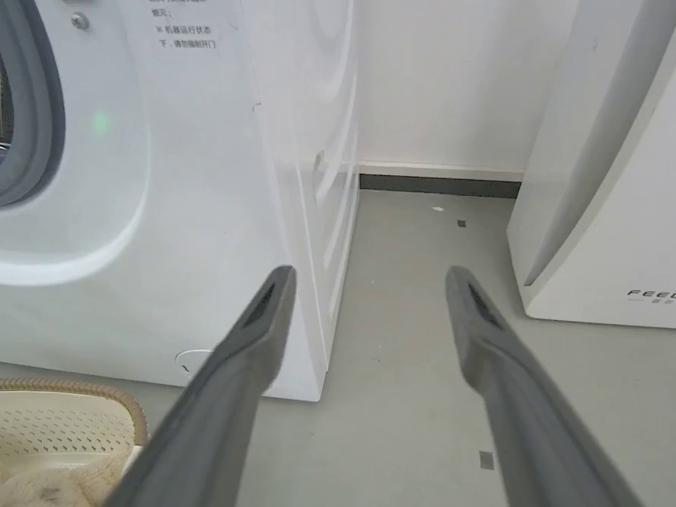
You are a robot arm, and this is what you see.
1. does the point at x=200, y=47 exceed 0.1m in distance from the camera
yes
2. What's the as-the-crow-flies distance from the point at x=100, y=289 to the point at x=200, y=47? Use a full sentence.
The 3D distance between the point at x=100, y=289 and the point at x=200, y=47 comes to 0.272m.
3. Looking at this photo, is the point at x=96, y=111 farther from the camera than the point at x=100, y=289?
no
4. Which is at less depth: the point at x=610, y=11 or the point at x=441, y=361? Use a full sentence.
Of the point at x=610, y=11 and the point at x=441, y=361, the one in front from the camera's view is the point at x=610, y=11.
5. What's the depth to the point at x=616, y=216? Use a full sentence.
The point at x=616, y=216 lies at roughly 0.408m from the camera.
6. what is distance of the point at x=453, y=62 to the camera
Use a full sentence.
The picture puts the point at x=453, y=62 at a depth of 0.643m.
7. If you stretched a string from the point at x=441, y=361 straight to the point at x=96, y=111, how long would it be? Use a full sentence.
The vector from the point at x=441, y=361 to the point at x=96, y=111 has a length of 0.508m.
